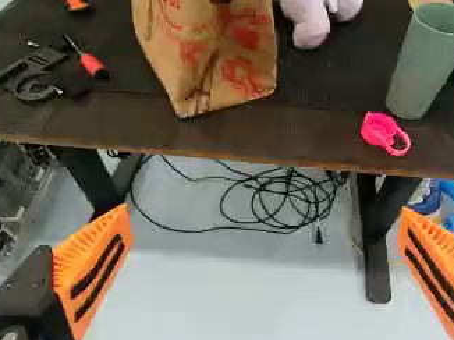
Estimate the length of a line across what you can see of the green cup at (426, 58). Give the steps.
Physical span ~ 8.0 cm
Edges: (403, 44), (450, 74)
Span in the image = sqrt((450 - 403)**2 + (74 - 44)**2) = 56 px
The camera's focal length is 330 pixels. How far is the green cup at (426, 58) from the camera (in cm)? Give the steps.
Distance = focal length * physical span / span in the image = 330 * 8.0 / 56 = 47.1 cm
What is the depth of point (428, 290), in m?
0.149
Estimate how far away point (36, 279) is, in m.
0.122
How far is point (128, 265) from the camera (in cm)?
103.2
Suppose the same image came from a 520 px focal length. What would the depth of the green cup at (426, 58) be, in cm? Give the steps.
Distance = focal length * physical span / span in the image = 520 * 8.0 / 56 = 74.3 cm
